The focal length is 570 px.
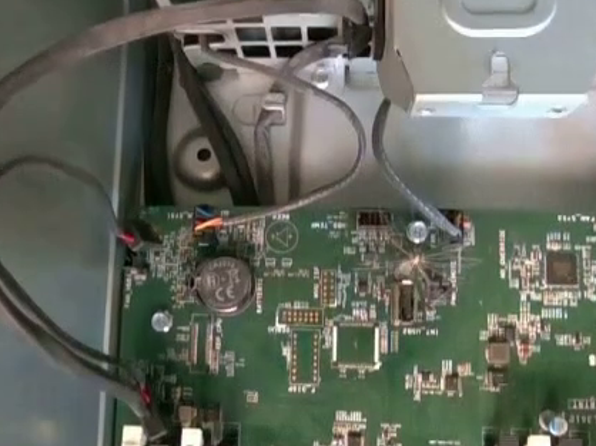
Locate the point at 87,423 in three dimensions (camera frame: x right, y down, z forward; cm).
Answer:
(-7.2, 6.9, 18.8)

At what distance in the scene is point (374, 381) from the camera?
20.2cm

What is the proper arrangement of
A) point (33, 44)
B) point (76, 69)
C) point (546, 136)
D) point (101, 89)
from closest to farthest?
point (33, 44), point (76, 69), point (101, 89), point (546, 136)

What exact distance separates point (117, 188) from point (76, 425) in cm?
8.6

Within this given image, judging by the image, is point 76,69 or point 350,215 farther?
point 350,215

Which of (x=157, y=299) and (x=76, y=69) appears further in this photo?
(x=157, y=299)

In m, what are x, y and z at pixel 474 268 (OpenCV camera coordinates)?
(0.064, 0.017, 0.207)

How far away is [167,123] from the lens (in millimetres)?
243

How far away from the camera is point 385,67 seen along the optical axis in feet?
0.502

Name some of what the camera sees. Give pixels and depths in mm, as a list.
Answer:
- green circuit board (402, 348): 204 mm

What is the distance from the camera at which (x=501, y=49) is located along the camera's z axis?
13.6 cm

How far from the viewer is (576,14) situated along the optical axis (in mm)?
136

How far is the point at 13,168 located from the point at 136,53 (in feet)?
0.375

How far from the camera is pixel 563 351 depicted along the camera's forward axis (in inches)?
7.88

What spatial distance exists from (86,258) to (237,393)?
2.84 inches

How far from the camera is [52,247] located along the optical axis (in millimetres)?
166

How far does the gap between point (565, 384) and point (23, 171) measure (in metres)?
0.188

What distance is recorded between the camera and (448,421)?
0.198 metres
